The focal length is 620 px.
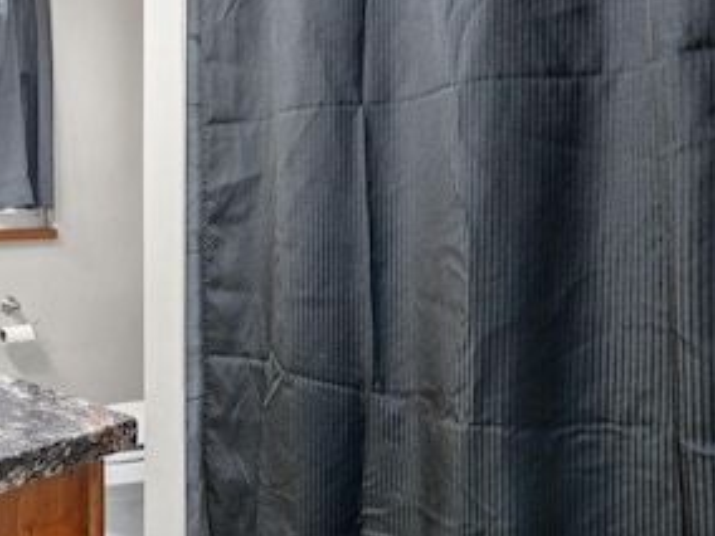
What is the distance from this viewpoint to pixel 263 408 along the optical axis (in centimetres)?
105

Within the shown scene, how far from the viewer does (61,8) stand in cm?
203

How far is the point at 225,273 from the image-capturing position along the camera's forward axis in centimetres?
109

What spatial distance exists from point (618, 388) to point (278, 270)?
17.9 inches

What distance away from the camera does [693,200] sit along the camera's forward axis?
0.69 m

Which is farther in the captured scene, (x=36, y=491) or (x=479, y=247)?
(x=479, y=247)

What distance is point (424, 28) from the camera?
86 cm

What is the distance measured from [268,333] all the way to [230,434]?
210 mm

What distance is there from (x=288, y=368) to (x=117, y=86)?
5.85 feet

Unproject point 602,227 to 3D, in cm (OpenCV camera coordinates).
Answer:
(25, -5, 77)

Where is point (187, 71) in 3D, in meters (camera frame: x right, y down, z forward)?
(-0.32, -0.37, 1.08)

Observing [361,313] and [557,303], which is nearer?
[557,303]

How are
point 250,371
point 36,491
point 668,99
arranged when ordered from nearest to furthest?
1. point 36,491
2. point 668,99
3. point 250,371

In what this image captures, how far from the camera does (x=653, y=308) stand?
0.76 metres

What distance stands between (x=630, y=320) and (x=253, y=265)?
55 centimetres

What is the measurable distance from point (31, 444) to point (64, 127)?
6.27 feet

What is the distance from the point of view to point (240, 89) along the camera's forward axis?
3.37 ft

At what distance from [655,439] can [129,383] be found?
2132mm

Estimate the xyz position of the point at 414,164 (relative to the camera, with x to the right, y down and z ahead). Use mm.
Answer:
(63, -146, 883)

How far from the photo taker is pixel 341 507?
3.20 ft

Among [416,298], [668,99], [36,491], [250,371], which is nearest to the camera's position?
[36,491]

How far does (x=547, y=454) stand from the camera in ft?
2.65
